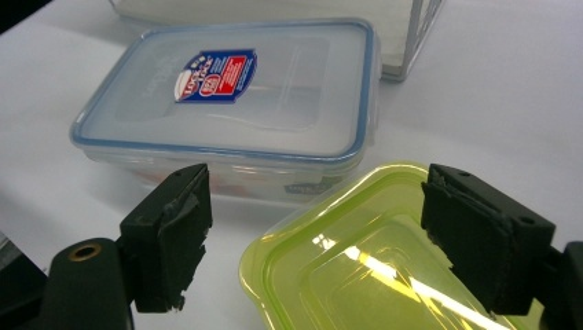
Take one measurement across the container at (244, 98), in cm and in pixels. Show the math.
Real span: about 13.1 cm
Edges: (221, 26), (230, 194)
Span in pixels = sqrt((230 - 221)^2 + (194 - 26)^2) = 168 px
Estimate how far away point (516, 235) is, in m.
0.065
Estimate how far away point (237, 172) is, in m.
0.177
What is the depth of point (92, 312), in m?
0.049
